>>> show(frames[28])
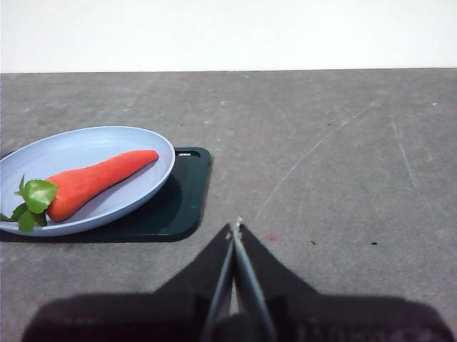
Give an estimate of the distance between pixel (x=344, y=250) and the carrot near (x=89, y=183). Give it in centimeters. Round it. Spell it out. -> twenty-four centimetres
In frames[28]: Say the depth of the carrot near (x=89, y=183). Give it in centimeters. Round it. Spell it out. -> thirty-one centimetres
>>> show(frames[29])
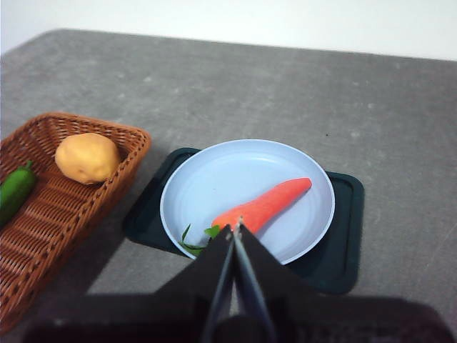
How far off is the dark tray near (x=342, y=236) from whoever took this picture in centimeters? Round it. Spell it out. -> thirty-five centimetres
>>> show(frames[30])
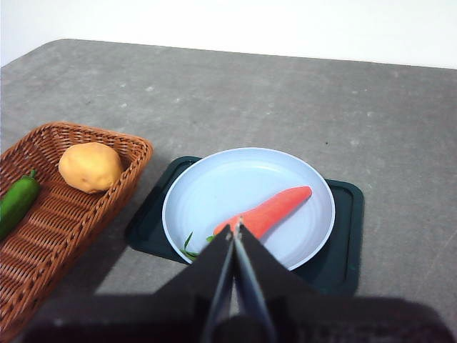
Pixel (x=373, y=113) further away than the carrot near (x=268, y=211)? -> yes
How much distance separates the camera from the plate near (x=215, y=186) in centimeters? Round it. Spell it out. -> forty-two centimetres
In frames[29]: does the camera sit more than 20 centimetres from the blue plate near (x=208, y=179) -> yes
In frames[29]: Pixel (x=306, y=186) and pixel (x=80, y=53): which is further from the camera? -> pixel (x=80, y=53)
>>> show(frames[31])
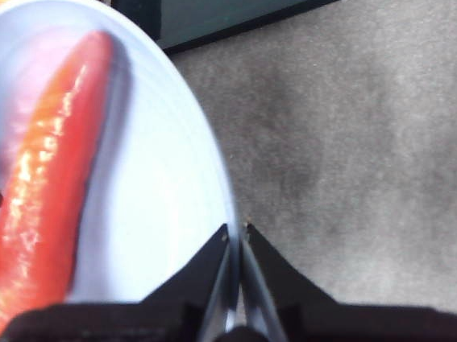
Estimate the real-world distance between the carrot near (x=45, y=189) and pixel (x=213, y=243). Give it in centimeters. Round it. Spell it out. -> ten centimetres
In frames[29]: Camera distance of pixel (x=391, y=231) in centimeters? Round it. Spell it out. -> thirty-six centimetres
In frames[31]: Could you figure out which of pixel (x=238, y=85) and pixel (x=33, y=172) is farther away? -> pixel (x=238, y=85)
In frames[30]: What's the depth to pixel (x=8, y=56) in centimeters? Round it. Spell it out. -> one hundred two centimetres
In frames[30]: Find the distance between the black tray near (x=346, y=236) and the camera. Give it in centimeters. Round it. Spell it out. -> thirty-six centimetres
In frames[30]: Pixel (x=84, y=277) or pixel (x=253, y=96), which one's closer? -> pixel (x=84, y=277)
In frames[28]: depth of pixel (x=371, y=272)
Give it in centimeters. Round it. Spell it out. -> twenty-six centimetres
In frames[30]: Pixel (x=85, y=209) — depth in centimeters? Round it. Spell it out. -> forty-one centimetres
